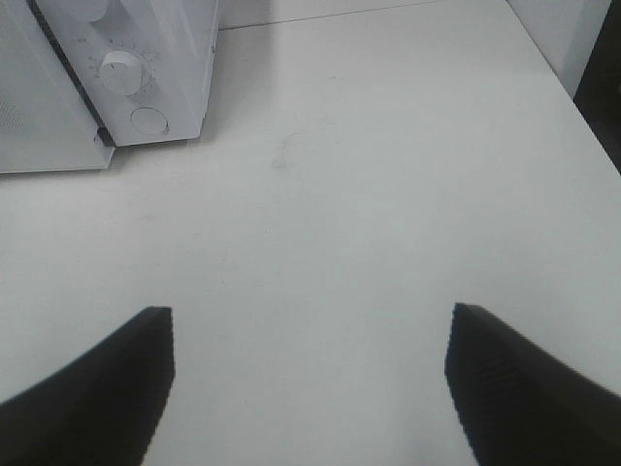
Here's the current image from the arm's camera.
The microwave @ (146, 67) sits 44.7 centimetres from the camera.
The spot at (162, 291) sits 41.3 centimetres from the camera.
The spot at (374, 292) sits 39.2 centimetres from the camera.
The spot at (478, 328) sits 10.3 centimetres from the camera.
The spot at (353, 136) sits 51.7 centimetres from the camera.
The spot at (183, 158) sits 51.9 centimetres from the camera.
